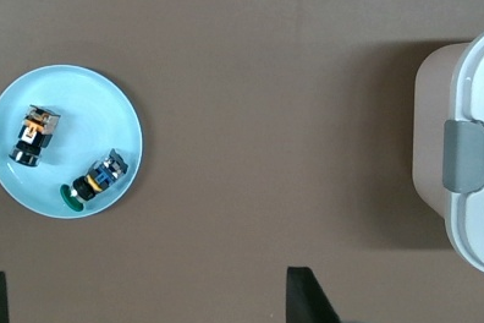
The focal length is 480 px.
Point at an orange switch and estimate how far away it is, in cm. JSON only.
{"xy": [36, 135], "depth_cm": 53.9}
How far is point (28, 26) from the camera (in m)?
0.561
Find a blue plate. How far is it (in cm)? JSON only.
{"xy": [60, 97], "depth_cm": 57.1}
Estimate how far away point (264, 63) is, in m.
0.559
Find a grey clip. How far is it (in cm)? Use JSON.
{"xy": [467, 157], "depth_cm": 40.8}
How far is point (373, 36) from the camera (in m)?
0.553
